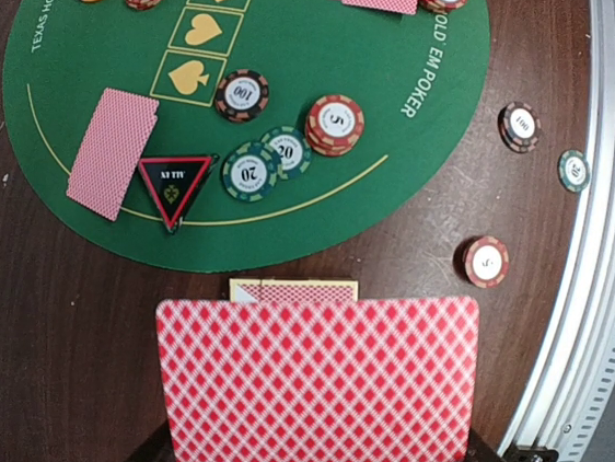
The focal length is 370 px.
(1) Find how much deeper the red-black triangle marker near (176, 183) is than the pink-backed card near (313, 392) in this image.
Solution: 19.5 cm
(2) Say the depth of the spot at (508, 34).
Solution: 27.8 cm
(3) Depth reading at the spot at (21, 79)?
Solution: 26.7 cm
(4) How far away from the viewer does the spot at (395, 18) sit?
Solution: 27.4 cm
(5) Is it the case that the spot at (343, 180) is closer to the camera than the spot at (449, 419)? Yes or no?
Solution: no
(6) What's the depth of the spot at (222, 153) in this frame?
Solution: 27.1 cm
